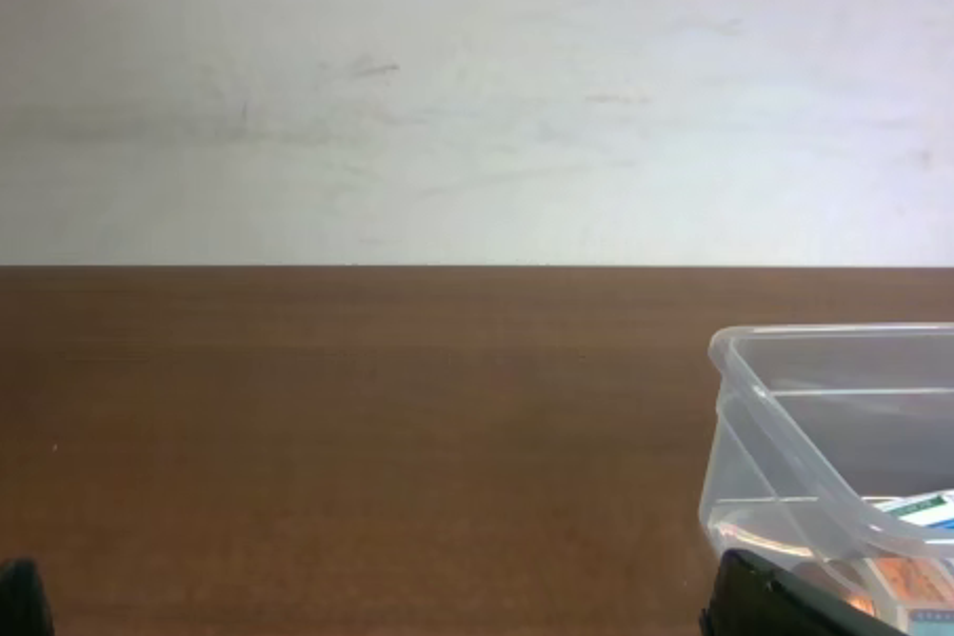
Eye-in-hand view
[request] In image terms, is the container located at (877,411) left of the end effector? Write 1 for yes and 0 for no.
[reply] 0
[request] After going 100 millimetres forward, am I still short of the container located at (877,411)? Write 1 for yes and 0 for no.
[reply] 1
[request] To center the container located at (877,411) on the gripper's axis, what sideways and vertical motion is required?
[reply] 234 millimetres to the right, 96 millimetres down
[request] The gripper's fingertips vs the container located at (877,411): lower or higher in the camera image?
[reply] lower
